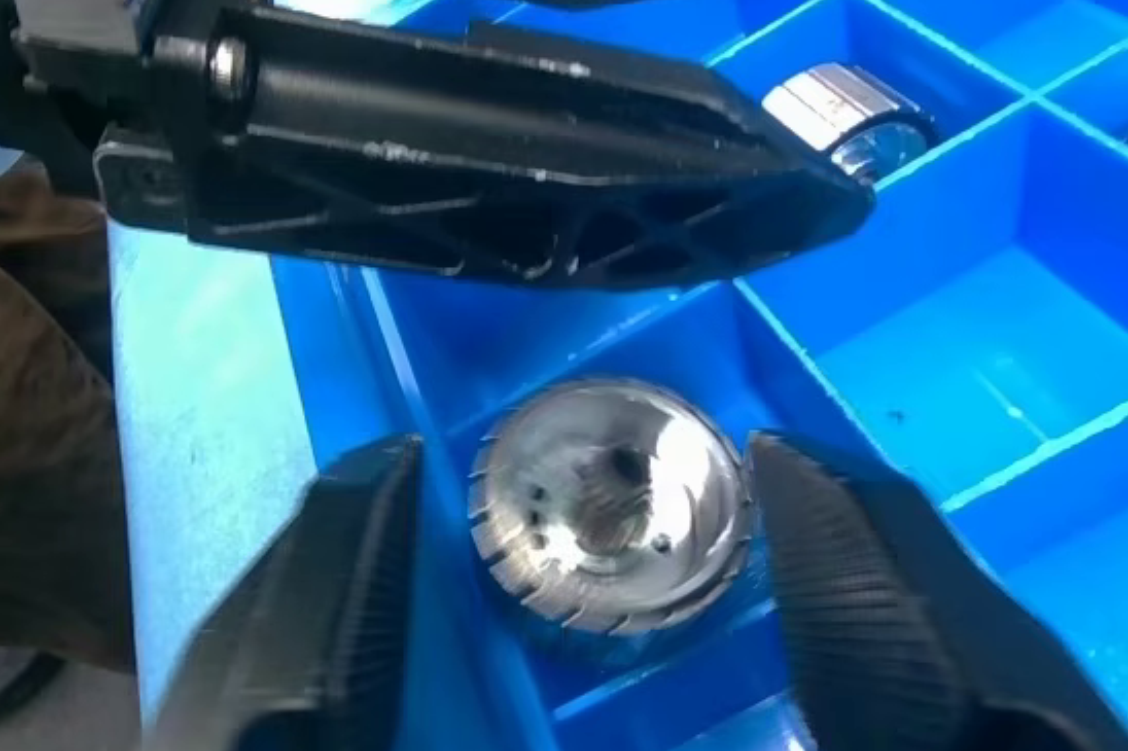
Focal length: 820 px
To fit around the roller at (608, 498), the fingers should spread 1.6 inches.
